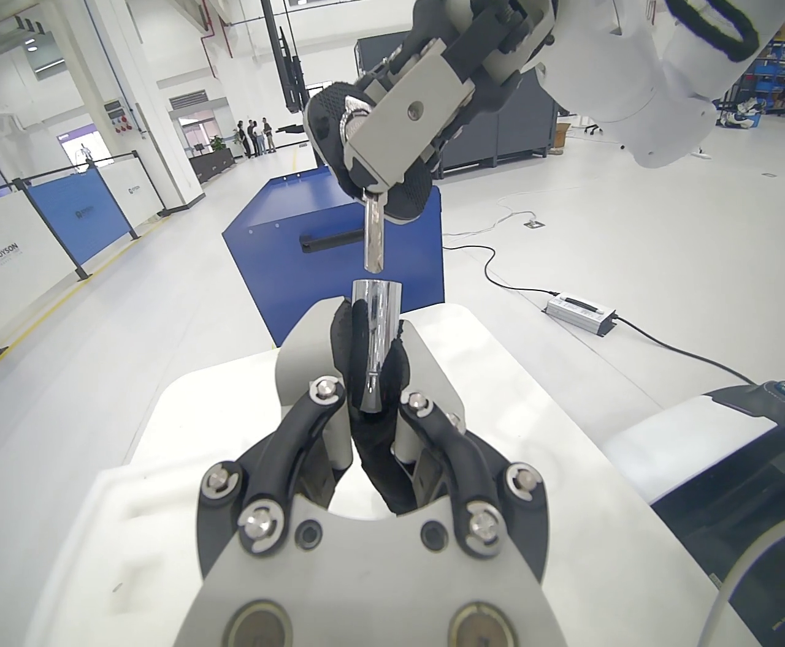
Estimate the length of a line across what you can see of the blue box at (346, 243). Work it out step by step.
Real size ~ 40.2 cm
Opposite edges: (240, 272), (440, 218)
Size in the image = sqrt((440 - 240)**2 + (272 - 218)**2) = 207 px
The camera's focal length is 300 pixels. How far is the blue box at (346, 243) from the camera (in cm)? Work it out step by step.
Depth = focal length * real size / size in the image = 300 * 40.2 / 207 = 58.3 cm
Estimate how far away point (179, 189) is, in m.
5.051
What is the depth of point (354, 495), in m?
0.328
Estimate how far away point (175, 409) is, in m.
0.491
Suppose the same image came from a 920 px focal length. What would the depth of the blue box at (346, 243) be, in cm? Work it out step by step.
Depth = focal length * real size / size in the image = 920 * 40.2 / 207 = 178.7 cm
